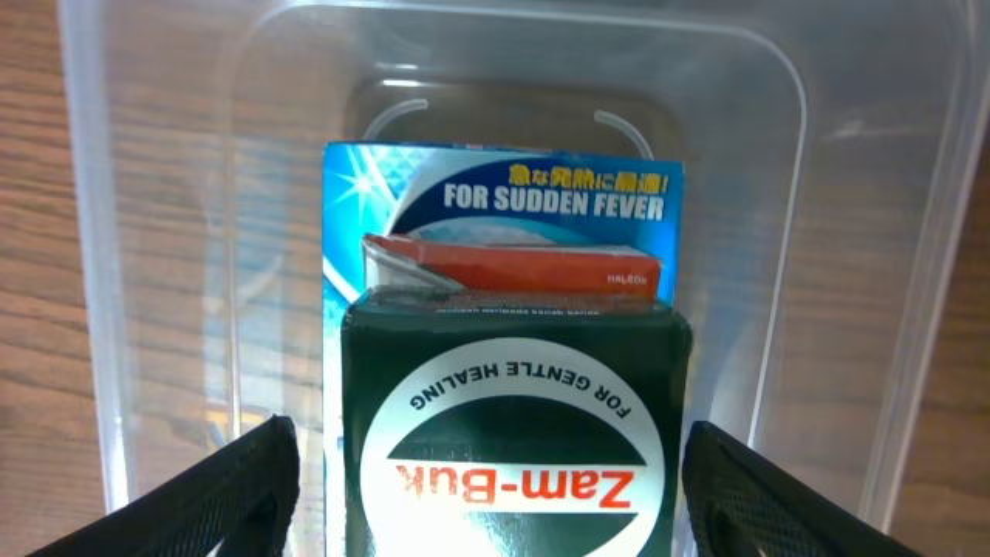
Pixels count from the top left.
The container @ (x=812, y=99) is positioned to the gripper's right.
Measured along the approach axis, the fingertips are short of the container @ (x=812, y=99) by 4in.
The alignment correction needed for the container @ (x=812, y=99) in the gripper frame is 4in right and 2in up.
